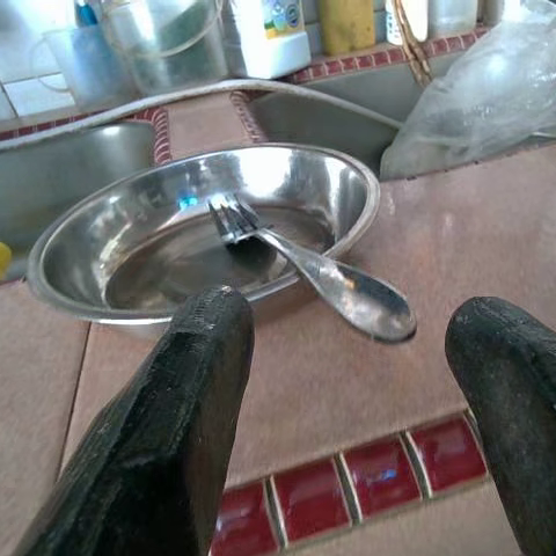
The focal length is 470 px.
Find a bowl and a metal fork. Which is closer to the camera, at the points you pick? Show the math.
Bowl: at (138, 246), depth ≈ 23.9 cm
Metal fork: at (365, 300), depth ≈ 11.9 cm
Depths: 11.9 < 23.9
Closer: metal fork
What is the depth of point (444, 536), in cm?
13.3
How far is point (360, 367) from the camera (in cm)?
15.3
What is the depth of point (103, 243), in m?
0.227
